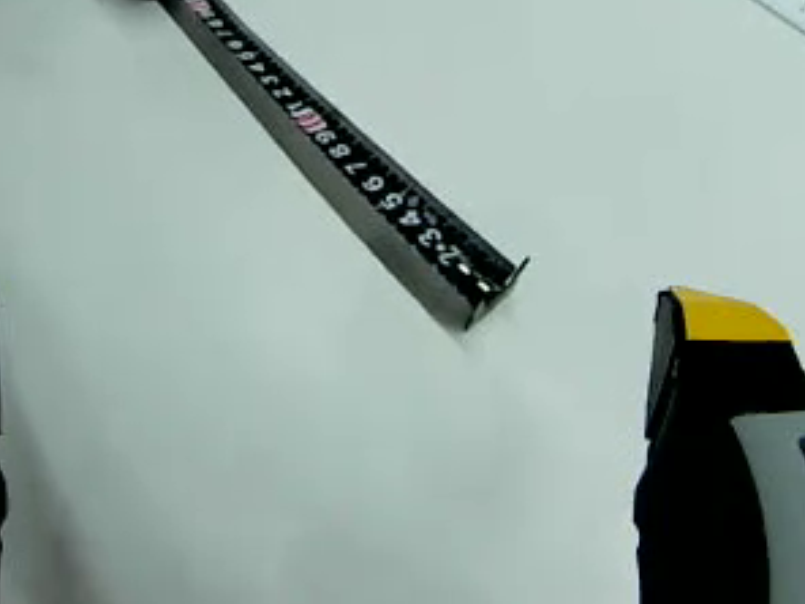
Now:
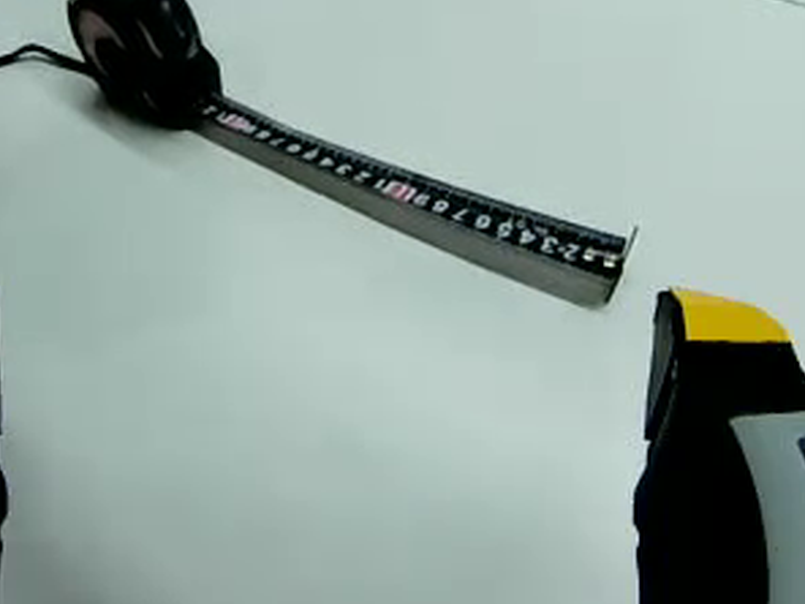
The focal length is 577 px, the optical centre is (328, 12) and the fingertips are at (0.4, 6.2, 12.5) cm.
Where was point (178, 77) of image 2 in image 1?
out of view
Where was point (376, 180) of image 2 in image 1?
[293, 102]
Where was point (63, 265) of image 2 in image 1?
[10, 103]
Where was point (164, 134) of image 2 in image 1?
[136, 1]
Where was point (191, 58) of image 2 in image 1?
out of view
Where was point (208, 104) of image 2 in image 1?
out of view
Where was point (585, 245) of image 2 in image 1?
[467, 255]
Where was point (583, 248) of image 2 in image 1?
[463, 257]
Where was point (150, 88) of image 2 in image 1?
out of view
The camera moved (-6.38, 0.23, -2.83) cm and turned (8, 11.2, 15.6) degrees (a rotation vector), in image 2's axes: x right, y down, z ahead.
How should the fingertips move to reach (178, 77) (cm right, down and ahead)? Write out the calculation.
In image 1: out of view, so can't triangulate
Depth by eye ≈ 29.8 cm
Right of the camera ≈ -8.0 cm
Down from the camera ≈ 3.4 cm
From the fingertips = (right, down, depth) - fingertips = (-8.0, 3.4, 29.8) - (0.4, 6.2, 12.5) = (-8.4, -2.8, 17.3) cm
Between the fingers? no
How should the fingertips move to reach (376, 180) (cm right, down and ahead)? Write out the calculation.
In image 1: (293, 102)
Lens distortion: small
With the camera's turn undone = (293, 102) rotated by (-8, -11.2, -15.6) degrees = (214, 212)
Shift in x = 214 - 376 = -162 px
Pixels from centre = 214 - 328 = -114 px
Depth = (focal length × move right - pixels from centre × move ahead) / shift = (577 × (-6.38) - (-114) × (-2.83)) / (-162) = (-3681.26 - 322.62) / (-162) = -4003.88 / (-162) = 24.7 cm
Right of the camera ≈ 2.1 cm
Down from the camera ≈ 7.4 cm
From the fingertips = (right, down, depth) - fingertips = (2.1, 7.4, 24.7) - (0.4, 6.2, 12.5) = (1.7, 1.2, 12.2) cm
Between the fingers? no
